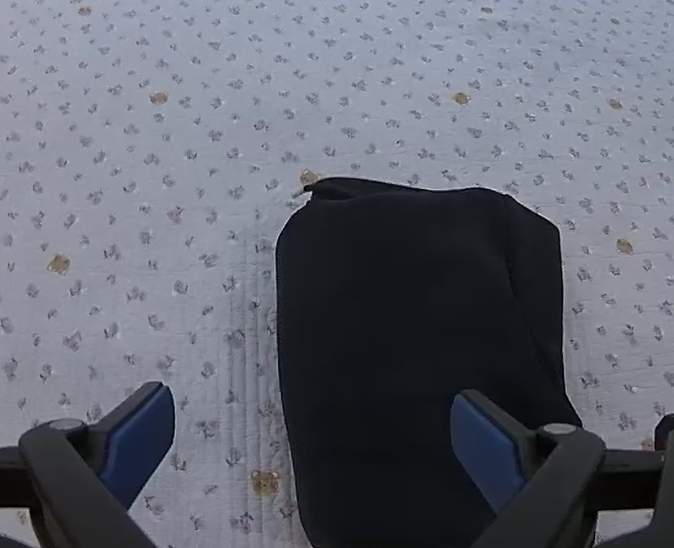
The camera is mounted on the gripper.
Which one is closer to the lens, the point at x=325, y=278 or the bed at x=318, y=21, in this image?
Should be the point at x=325, y=278.
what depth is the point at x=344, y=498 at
Roughly 36.8 centimetres from the viewpoint.
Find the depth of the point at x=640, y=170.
Its depth is about 65.6 centimetres.
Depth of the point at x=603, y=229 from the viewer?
Roughly 60.4 centimetres from the viewpoint.
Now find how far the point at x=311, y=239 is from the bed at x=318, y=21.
Close to 40.5 centimetres.
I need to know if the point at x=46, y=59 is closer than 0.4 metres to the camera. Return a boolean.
false
